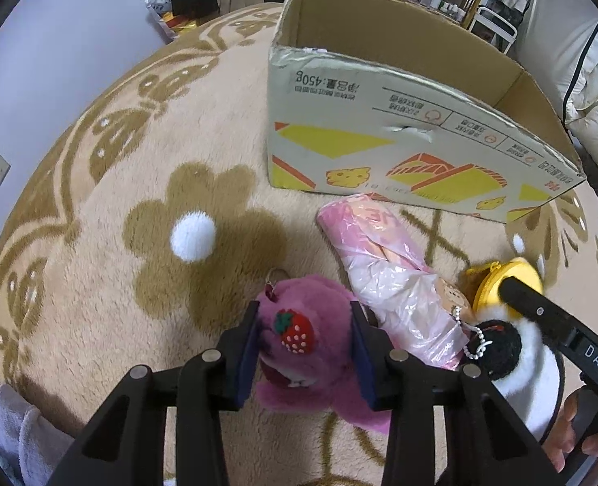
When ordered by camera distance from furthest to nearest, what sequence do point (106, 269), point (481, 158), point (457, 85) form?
point (457, 85), point (106, 269), point (481, 158)

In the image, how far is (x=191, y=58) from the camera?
9.74 inches

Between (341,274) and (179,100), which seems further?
(179,100)

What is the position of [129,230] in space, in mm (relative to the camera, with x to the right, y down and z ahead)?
(-122, -9, 150)

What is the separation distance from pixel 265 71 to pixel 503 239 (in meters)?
0.30

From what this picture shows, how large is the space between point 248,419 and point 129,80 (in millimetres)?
403

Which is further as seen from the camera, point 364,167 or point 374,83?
point 364,167

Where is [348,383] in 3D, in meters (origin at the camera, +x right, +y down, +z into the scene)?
(0.023, 0.065, 0.101)

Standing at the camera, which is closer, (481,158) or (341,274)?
(481,158)

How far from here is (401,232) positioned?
148 millimetres

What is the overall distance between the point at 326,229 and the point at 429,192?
80 mm

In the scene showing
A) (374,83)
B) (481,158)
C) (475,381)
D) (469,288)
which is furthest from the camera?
(469,288)

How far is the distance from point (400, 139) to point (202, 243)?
13.3cm

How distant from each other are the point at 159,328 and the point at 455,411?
157mm

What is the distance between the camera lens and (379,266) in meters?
0.14

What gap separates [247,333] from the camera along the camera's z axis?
0.09 m

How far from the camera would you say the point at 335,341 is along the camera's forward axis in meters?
0.10

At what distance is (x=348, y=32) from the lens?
6.27 inches

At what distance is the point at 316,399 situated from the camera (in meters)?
0.10

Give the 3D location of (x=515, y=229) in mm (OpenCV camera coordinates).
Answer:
(231, -15, 193)

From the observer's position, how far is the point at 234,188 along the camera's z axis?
6.77 inches

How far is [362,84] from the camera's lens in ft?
0.27

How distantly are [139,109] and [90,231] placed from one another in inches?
5.98
